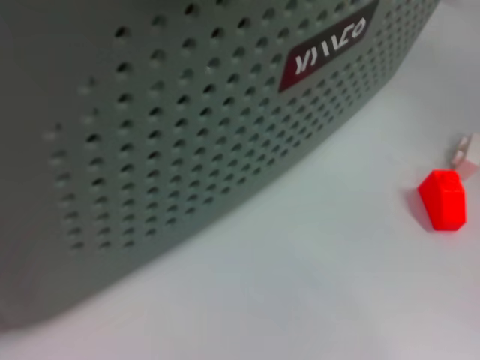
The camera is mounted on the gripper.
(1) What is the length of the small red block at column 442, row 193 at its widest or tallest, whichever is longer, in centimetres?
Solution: 3.8cm.
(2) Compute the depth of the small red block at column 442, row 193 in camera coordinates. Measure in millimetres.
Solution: Maybe 271mm.
